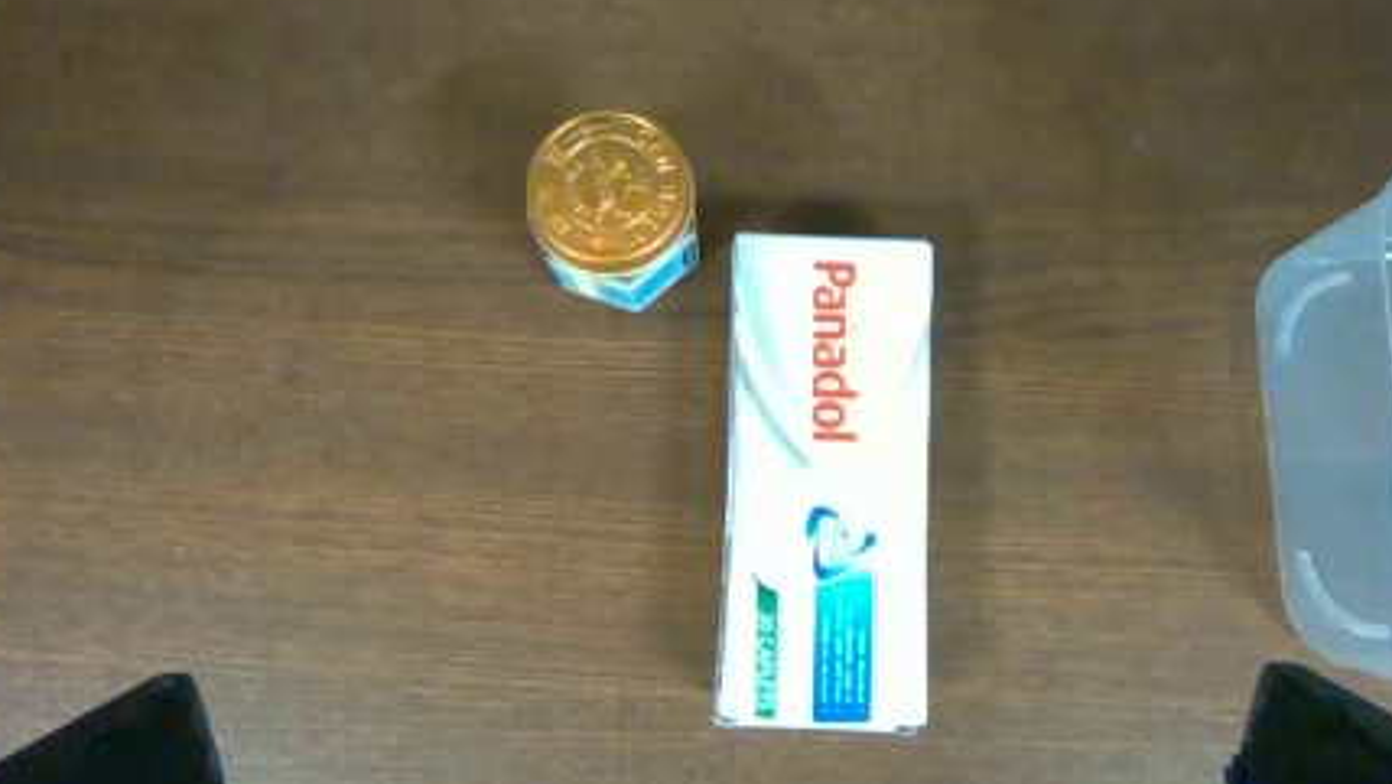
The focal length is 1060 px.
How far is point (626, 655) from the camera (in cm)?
27.9
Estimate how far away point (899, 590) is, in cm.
25.4
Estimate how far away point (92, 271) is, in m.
0.30
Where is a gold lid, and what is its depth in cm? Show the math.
Location: (609, 196)
Edges: (528, 191), (691, 191)
Apparent span = 691 − 528 = 163 px
Actual span ≈ 3.8 cm
Depth = focal length × actual span ÷ apparent span = 1060 × 3.8 ÷ 163 = 24.7 cm
